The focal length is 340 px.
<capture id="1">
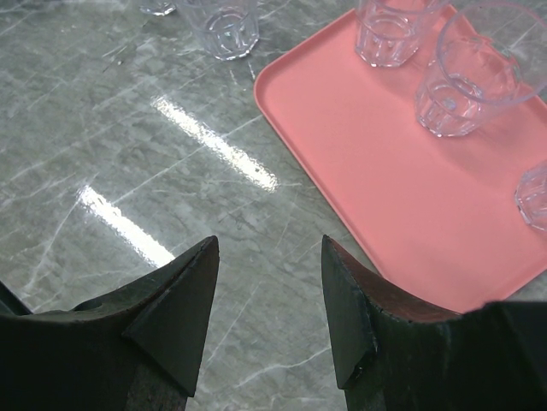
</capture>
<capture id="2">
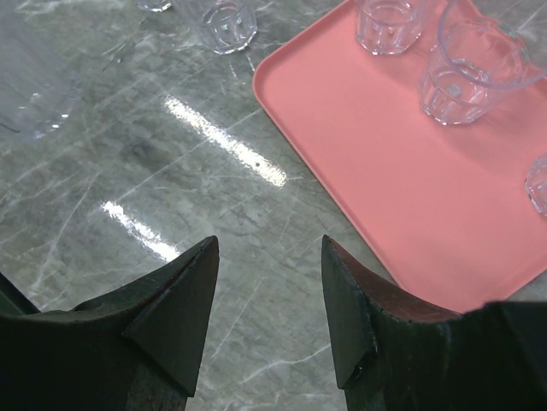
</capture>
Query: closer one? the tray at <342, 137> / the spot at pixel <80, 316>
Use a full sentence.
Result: Comparing the tray at <342, 137> and the spot at pixel <80, 316>, the smaller distance from the camera belongs to the spot at pixel <80, 316>.
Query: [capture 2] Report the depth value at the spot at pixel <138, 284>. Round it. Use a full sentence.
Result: The range from the camera to the spot at pixel <138, 284> is 9 cm.
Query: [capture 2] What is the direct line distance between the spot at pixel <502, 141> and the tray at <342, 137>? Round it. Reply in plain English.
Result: Straight-line distance, the spot at pixel <502, 141> to the tray at <342, 137>: 15 cm.
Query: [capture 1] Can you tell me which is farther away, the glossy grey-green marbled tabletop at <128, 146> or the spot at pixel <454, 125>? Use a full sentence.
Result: Comparing the glossy grey-green marbled tabletop at <128, 146> with the spot at pixel <454, 125>, the object at greater depth is the glossy grey-green marbled tabletop at <128, 146>.
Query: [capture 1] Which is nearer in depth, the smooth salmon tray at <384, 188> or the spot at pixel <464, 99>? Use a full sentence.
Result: When the smooth salmon tray at <384, 188> and the spot at pixel <464, 99> are compared by distance to the camera, the closer is the spot at pixel <464, 99>.
